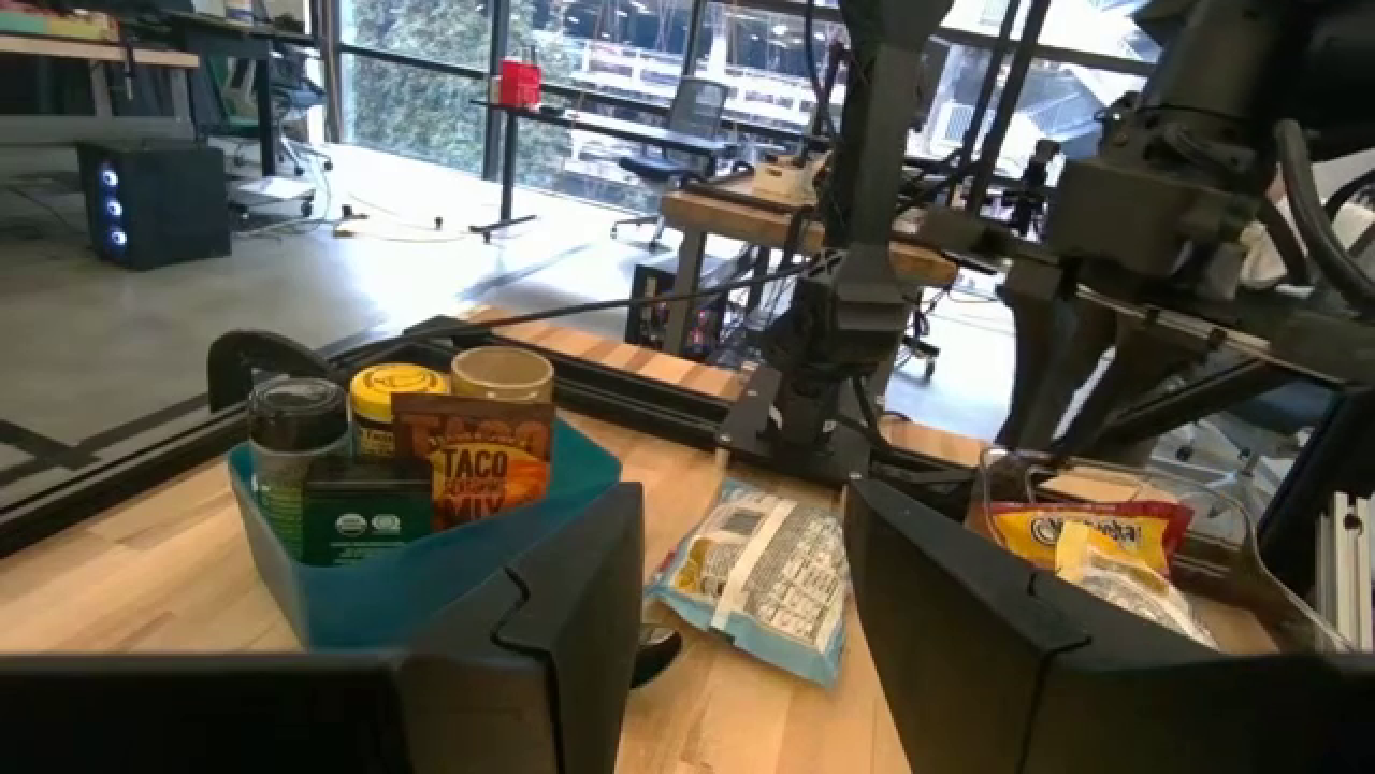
**Grasp planning: width of the packet near (753, 579)? No need to be exact. Tell me briefly.**
Probably around 101 millimeters.

**how far away is the packet near (753, 579) from the camera in this shot
No need to be exact. Tell me briefly.**
Approximately 389 millimeters.

